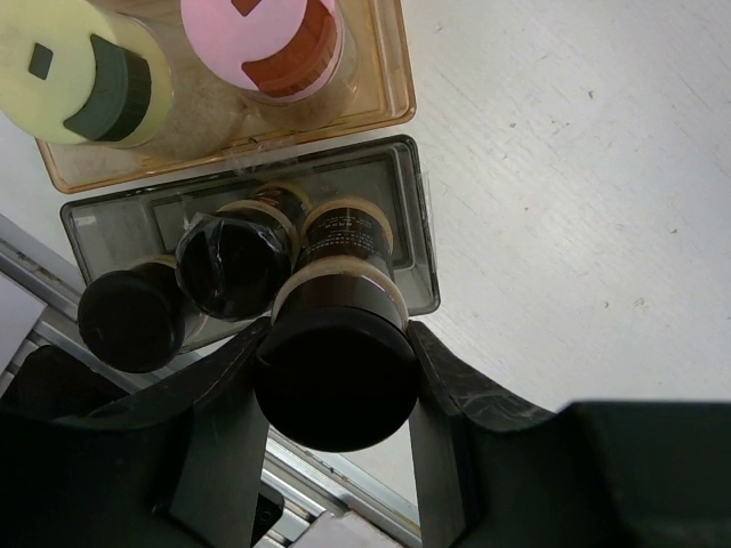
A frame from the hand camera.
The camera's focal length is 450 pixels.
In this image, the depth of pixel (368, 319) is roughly 11.2 centimetres.
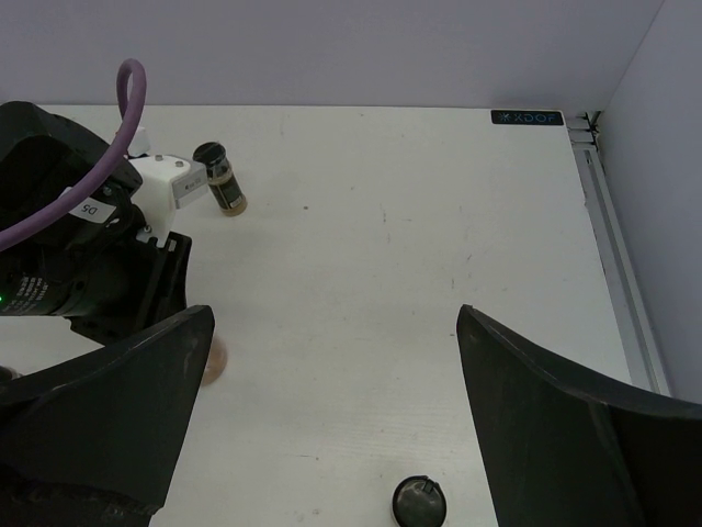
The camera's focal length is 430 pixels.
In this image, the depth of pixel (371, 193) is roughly 61.5 centimetres.
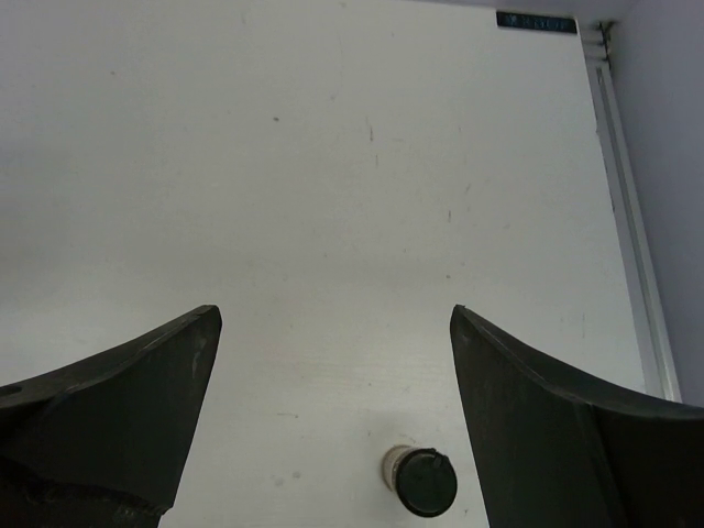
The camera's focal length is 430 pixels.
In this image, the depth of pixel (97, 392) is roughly 8.0 centimetres.
